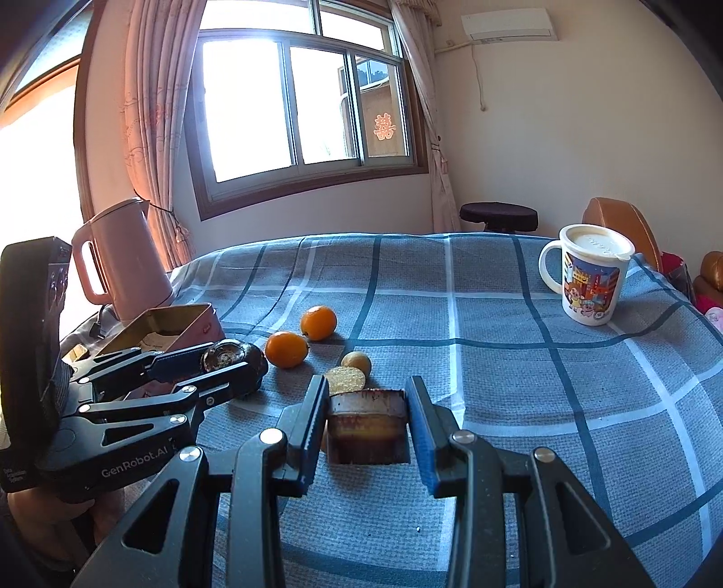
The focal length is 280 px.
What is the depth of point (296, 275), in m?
0.422
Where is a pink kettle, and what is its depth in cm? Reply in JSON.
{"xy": [129, 266], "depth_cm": 37.2}
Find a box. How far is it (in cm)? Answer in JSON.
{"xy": [194, 327], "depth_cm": 26.4}
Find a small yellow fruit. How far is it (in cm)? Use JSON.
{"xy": [357, 360], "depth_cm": 22.6}
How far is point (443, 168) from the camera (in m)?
2.084
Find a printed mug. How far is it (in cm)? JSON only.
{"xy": [596, 253], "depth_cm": 20.5}
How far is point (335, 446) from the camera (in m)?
0.097
